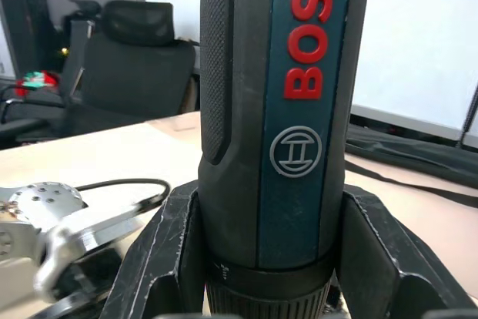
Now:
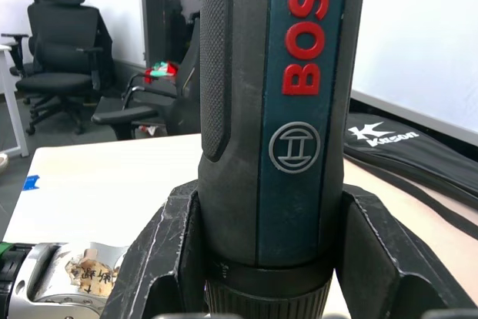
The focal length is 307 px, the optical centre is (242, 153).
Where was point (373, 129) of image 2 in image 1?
hidden
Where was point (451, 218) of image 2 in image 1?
hidden
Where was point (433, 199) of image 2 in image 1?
hidden
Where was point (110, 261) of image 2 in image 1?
[69, 218]
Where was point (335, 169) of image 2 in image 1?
on the gripper
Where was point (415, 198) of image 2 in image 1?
hidden
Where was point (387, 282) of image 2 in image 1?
on the gripper
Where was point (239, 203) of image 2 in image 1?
on the gripper
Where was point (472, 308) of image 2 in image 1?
on the gripper
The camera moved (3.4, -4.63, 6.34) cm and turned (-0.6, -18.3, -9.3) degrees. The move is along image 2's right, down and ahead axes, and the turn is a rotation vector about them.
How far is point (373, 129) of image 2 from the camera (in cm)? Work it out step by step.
In image 1: hidden, so can't triangulate
Depth ≈ 70.1 cm
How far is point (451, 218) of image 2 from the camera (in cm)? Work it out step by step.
In image 1: hidden, so can't triangulate
Depth ≈ 42.9 cm
